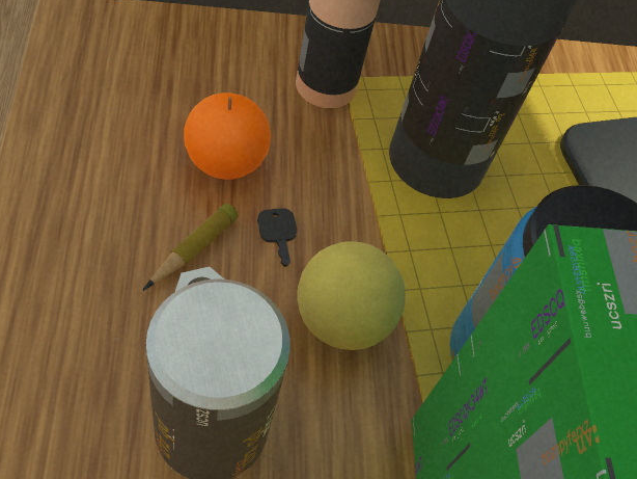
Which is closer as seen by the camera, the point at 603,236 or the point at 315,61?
the point at 603,236

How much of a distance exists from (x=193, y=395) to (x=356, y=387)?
0.166 meters

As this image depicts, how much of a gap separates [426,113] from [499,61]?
7.1 cm

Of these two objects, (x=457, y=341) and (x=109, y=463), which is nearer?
(x=109, y=463)

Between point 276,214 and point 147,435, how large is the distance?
177mm

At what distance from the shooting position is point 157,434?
41.2 cm

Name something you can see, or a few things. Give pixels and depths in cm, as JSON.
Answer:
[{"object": "marker", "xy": [195, 242], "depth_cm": 50.2}, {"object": "ball", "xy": [351, 295], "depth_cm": 44.0}, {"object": "can", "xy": [215, 376], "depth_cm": 33.7}, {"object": "key", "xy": [278, 230], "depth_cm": 52.8}]

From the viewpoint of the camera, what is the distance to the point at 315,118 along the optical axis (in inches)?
23.42

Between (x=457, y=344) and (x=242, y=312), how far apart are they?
0.574 feet

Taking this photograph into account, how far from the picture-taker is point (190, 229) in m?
0.522

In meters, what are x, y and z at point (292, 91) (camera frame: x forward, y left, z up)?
(0.607, 0.021, 0.118)

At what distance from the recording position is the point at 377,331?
0.450m

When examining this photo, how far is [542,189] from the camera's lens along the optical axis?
1.919ft

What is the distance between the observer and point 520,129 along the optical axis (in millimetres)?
617

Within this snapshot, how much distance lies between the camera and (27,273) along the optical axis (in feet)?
1.594

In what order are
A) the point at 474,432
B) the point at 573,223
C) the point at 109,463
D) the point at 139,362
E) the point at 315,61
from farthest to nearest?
the point at 315,61 → the point at 139,362 → the point at 109,463 → the point at 573,223 → the point at 474,432

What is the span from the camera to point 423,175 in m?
0.550

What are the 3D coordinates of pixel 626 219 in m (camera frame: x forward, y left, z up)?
(0.397, -0.160, 0.010)
